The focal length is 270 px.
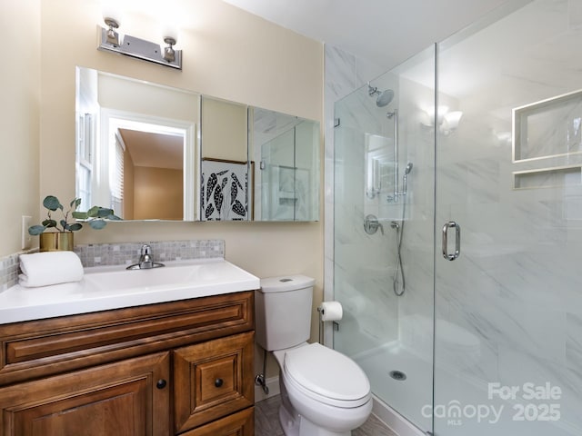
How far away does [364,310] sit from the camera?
2045 mm

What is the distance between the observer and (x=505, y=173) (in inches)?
63.7

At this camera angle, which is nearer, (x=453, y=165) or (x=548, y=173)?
(x=548, y=173)

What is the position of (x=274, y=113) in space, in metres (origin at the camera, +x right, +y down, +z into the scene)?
(-0.11, -0.68, 1.76)

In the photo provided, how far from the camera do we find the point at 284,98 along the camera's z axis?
183 cm

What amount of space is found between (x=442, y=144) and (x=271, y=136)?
108 centimetres

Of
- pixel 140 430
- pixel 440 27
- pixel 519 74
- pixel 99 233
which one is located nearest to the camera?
pixel 140 430

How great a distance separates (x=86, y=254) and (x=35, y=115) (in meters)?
0.62

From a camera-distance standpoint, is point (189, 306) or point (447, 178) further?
point (447, 178)

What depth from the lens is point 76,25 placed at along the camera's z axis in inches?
49.3

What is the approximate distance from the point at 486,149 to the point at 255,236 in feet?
4.99

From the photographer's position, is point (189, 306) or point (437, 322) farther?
point (437, 322)

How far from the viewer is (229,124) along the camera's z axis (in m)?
1.60

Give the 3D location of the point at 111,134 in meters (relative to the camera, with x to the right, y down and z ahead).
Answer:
(-0.86, -0.40, 1.31)

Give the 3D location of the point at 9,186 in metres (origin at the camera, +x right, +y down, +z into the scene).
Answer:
(-0.97, -0.11, 0.94)

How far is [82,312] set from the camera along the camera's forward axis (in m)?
0.78

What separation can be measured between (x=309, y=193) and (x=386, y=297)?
101cm

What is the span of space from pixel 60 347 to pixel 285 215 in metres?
1.26

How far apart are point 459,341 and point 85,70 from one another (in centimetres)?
254

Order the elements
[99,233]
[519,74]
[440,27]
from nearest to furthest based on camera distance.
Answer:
[99,233]
[519,74]
[440,27]

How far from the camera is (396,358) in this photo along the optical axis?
1924mm

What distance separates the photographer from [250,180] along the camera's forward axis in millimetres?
1662

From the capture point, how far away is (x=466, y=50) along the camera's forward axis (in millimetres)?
1663
